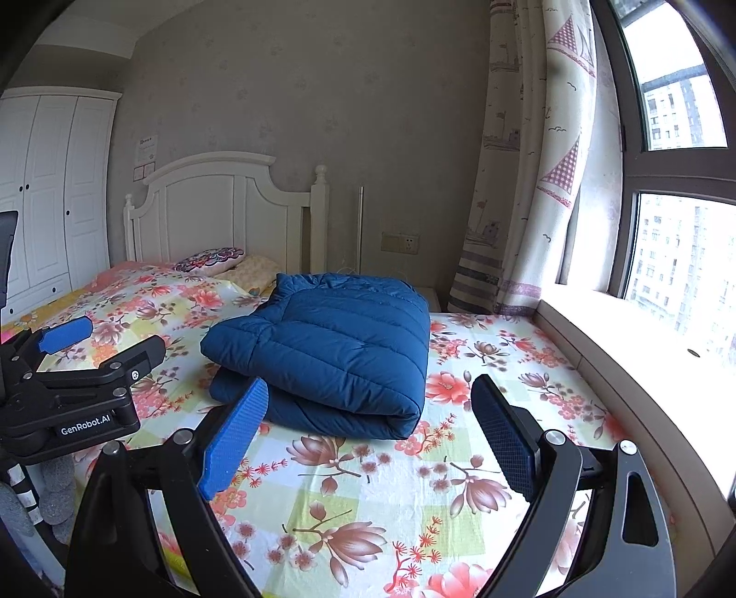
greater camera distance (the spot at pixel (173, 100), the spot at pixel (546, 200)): the spot at pixel (173, 100)
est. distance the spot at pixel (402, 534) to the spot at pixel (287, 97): 1.632 metres
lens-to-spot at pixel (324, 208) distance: 1.241 metres
